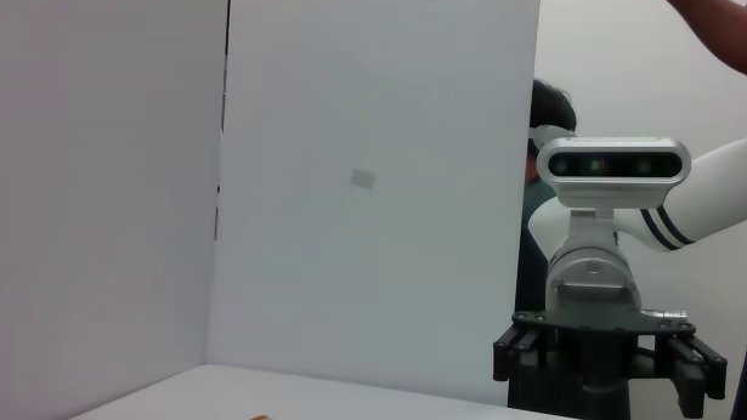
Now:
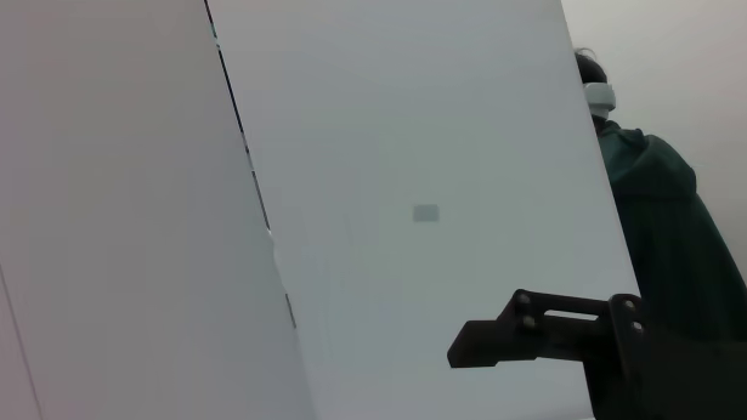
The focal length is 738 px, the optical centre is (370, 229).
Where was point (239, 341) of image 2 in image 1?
[160, 230]
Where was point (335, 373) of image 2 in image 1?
[237, 290]
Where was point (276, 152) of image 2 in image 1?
[251, 79]
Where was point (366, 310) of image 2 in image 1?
[282, 244]
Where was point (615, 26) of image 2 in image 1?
[604, 82]
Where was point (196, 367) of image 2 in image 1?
[114, 236]
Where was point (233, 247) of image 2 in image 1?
[184, 148]
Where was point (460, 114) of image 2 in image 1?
[421, 104]
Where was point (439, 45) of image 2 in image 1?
[423, 37]
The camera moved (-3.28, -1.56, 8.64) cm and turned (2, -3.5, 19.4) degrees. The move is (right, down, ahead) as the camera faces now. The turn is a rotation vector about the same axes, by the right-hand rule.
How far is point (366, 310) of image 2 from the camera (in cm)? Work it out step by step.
In image 1: (282, 244)
Lens distortion: small
Without the rotation = (282, 244) rotated by (-2, 3.5, -19.4) degrees = (341, 290)
Shift in x = 341 - 366 = -25 px
Pixels from centre = 341 - 370 = -29 px
Depth = (focal length * move right - pixels from centre * move ahead) / shift = (738 * (-3.28) - (-29) * 8.64) / (-25) = (-2420.64 - (-250.56)) / (-25) = -2170.08 / (-25) = 86.8 cm
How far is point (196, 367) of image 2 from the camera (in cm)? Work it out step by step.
In image 1: (114, 236)
Lens distortion: small
Without the rotation = (114, 236) rotated by (-2, 3.5, -19.4) degrees = (183, 337)
Shift in y = 337 - 367 = -30 px
Pixels from centre = 337 - 229 = 108 px
Depth = (focal length * move down - pixels from centre * move ahead) / shift = (738 * (-1.56) - 108 * 8.64) / (-30) = (-1151.28 - 933.12) / (-30) = -2084.4 / (-30) = 69.5 cm
